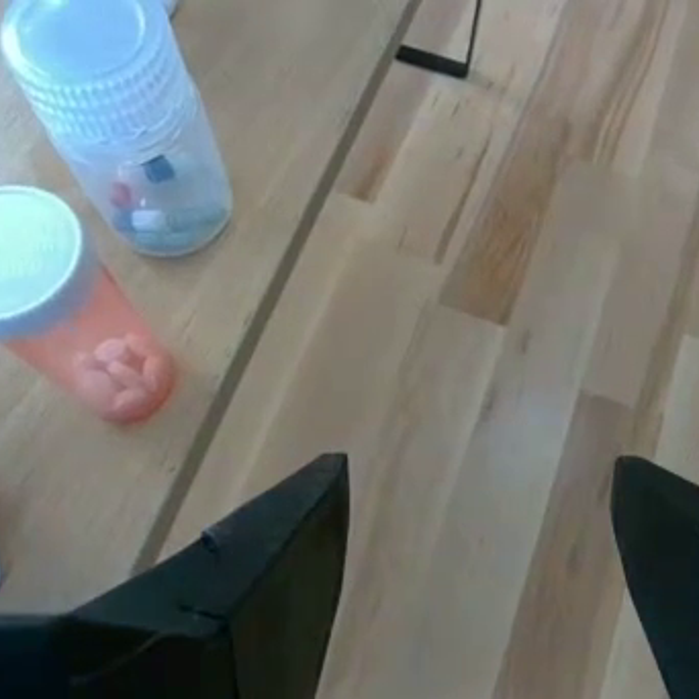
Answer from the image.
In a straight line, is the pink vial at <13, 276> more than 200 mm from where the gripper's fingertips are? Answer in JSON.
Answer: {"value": false}
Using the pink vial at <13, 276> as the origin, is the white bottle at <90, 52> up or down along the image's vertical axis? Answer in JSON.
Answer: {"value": "up"}
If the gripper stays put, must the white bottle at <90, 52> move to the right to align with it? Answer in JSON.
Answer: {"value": true}
